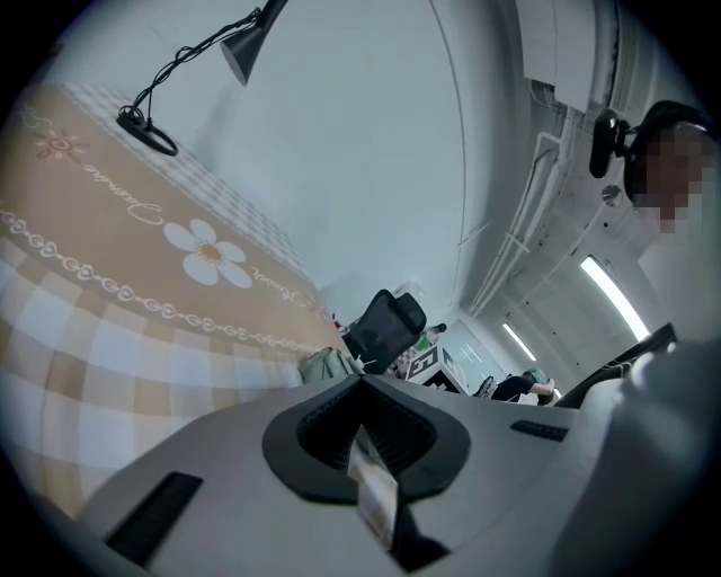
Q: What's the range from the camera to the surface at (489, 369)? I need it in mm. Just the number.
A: 3382
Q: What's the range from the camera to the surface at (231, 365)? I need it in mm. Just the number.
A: 162
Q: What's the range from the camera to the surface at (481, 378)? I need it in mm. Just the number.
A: 3399
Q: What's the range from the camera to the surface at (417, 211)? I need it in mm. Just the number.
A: 1202
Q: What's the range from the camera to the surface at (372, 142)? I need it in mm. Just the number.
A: 709
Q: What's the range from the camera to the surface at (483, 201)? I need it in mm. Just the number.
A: 1512
